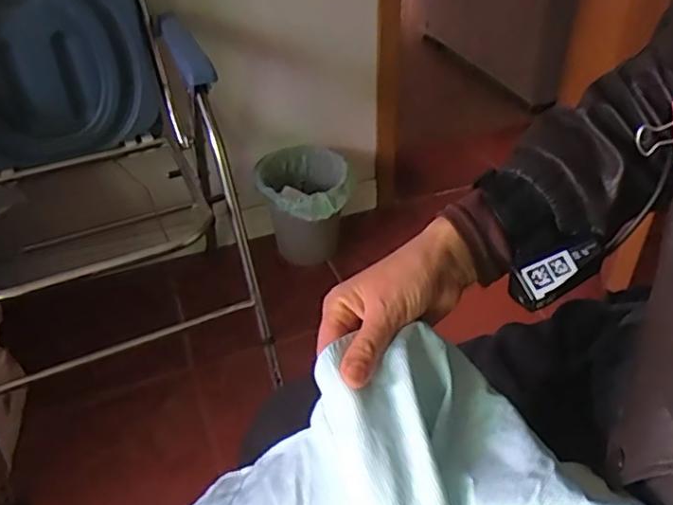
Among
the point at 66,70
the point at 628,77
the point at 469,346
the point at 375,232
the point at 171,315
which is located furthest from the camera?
the point at 375,232

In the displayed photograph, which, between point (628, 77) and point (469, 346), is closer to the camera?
point (628, 77)

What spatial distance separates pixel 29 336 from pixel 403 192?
99.7 cm

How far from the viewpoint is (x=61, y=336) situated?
1270mm

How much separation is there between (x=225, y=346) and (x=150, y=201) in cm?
36.8

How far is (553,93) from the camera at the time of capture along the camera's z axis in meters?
1.918

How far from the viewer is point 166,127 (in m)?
1.233

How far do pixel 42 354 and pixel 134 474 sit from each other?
1.149 ft

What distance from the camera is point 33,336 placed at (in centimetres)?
123.5

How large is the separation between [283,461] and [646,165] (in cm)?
34.1

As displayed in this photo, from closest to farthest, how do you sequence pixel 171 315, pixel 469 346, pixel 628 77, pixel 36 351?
pixel 628 77, pixel 469 346, pixel 36 351, pixel 171 315

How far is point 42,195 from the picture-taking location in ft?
3.967

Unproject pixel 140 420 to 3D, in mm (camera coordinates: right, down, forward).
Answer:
(-395, 338, 1194)

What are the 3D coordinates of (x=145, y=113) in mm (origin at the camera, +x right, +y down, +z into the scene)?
(-388, -283, 1207)

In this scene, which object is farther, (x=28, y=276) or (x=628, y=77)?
(x=28, y=276)

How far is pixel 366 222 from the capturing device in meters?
1.562

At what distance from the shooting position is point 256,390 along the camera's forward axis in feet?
4.045

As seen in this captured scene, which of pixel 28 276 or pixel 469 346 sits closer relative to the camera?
pixel 469 346

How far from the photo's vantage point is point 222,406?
4.001ft

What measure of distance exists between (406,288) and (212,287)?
42.97 inches

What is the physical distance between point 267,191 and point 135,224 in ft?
1.040

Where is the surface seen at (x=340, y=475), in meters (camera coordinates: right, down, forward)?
(0.002, 0.143, 0.379)

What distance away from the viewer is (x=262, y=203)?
1.540 meters
